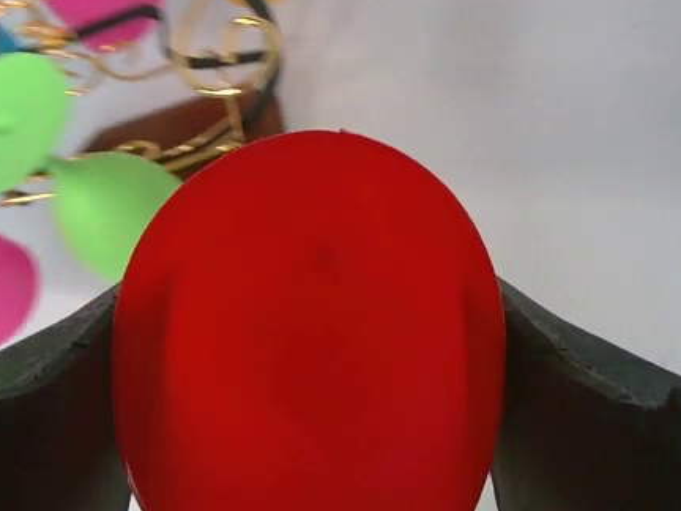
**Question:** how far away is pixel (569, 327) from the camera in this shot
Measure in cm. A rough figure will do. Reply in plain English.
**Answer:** The z-distance from the camera to pixel (569, 327) is 10 cm.

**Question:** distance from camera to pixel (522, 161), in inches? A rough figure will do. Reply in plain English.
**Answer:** Seen from the camera, pixel (522, 161) lies at a depth of 20 in.

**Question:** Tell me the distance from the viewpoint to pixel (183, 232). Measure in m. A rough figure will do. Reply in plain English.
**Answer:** From the viewpoint of this photo, pixel (183, 232) is 0.10 m away.

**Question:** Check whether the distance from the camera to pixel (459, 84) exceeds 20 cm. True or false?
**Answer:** True.

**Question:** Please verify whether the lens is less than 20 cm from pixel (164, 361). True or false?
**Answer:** True.

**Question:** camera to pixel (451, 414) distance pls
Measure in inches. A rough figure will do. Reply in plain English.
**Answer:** The z-distance from the camera to pixel (451, 414) is 4 in.

